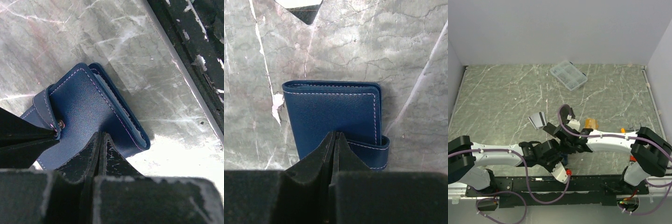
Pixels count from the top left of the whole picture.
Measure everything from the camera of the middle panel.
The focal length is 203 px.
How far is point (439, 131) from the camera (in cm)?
14.0
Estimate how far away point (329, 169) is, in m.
0.082
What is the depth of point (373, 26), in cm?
12.5
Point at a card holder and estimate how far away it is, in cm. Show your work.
Location: (331, 116)
Edge pixels: (290, 123), (381, 126)
Size in pixels = sqrt((381 - 290)**2 + (126 - 123)**2) = 91 px
Real size ~ 6.9 cm
Distance from the camera = focal length * real size / size in pixels = 203 * 6.9 / 91 = 15.4 cm
